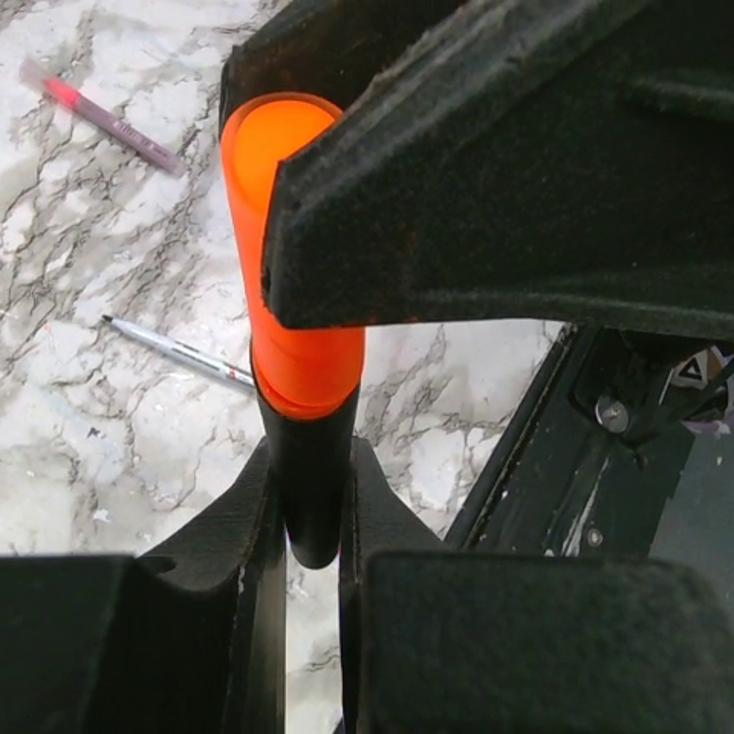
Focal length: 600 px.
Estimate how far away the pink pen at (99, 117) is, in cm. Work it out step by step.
Real size ≈ 12.5 cm
Edge pixels: (22, 66), (178, 169)
Size in the image = √((178 − 22)² + (169 − 66)²) = 187 px
Depth = focal length × real size / size in the image = 600 × 12.5 / 187 = 40.1 cm
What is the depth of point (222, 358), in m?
0.382
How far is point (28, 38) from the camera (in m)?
0.408
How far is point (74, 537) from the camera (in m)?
0.320
